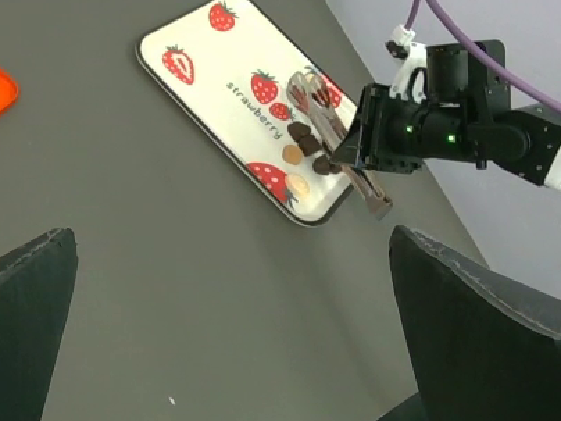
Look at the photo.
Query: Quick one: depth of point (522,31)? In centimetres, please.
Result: 80.5 centimetres
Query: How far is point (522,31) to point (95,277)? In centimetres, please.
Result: 68.5 centimetres
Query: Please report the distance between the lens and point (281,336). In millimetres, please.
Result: 638 millimetres
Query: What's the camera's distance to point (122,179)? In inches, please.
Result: 24.3 inches
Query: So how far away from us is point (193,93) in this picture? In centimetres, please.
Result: 72.6 centimetres
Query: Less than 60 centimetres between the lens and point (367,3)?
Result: no
